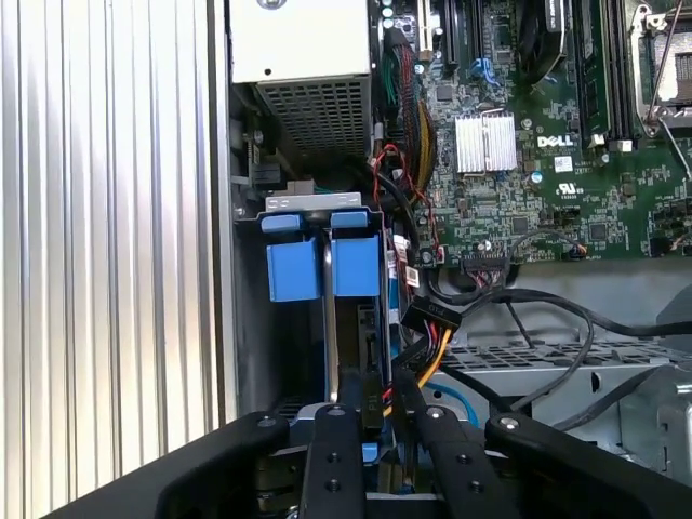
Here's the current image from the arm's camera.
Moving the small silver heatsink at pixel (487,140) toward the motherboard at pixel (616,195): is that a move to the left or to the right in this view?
right
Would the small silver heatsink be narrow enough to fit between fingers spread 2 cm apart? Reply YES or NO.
NO
